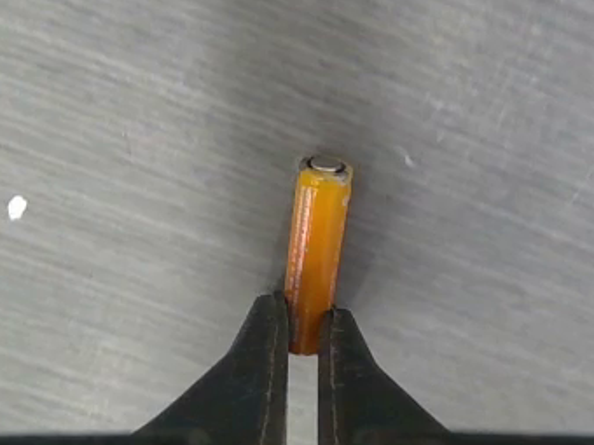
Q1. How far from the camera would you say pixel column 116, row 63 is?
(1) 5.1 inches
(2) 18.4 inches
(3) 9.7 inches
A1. 1

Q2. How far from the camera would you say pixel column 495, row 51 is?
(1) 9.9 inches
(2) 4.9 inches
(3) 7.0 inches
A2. 2

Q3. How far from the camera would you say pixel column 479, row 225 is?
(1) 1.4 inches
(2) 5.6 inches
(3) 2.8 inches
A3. 2

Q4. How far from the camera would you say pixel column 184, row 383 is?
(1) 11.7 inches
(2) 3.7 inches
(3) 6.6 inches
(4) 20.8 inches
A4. 3

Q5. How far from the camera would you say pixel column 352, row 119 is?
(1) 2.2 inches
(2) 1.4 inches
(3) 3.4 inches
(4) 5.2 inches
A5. 4

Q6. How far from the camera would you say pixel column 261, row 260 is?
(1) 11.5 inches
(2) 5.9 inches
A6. 2

